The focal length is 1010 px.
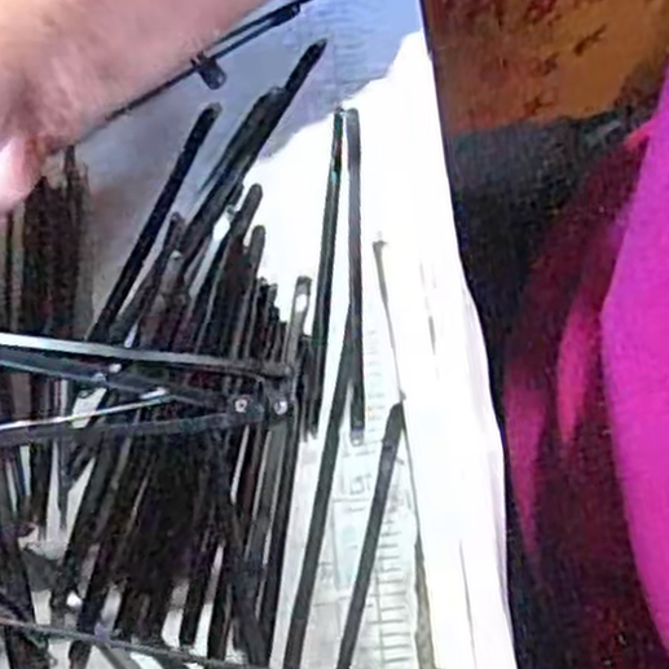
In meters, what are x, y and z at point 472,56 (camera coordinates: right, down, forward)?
(0.093, -0.187, 0.683)

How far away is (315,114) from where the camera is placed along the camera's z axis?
0.306 m

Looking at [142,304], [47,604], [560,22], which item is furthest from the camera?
[560,22]

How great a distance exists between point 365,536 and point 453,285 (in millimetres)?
76

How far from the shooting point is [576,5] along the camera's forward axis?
670mm

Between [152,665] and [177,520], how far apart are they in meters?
0.037

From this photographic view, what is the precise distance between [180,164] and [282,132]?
33 millimetres

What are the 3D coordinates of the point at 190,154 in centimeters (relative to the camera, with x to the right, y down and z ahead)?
(-4.2, -5.3, 29.9)

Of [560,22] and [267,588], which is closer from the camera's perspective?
[267,588]

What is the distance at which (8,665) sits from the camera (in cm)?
25.0

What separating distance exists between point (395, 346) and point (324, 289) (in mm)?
26

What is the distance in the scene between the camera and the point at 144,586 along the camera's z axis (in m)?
0.257

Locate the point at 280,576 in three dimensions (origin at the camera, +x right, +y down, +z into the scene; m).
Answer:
(-0.014, 0.063, 0.259)

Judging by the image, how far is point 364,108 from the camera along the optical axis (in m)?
0.306

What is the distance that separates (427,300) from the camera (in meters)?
0.284

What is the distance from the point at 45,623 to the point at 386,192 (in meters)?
0.151

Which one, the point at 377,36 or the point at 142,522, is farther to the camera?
the point at 377,36

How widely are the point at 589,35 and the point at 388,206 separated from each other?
1.583 feet

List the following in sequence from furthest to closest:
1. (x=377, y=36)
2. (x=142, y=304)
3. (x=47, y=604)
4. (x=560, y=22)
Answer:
(x=560, y=22)
(x=377, y=36)
(x=142, y=304)
(x=47, y=604)

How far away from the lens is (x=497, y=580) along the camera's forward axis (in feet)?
0.859

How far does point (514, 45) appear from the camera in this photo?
685mm

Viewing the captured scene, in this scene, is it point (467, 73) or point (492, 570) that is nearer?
point (492, 570)

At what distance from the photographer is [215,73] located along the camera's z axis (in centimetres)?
30.8
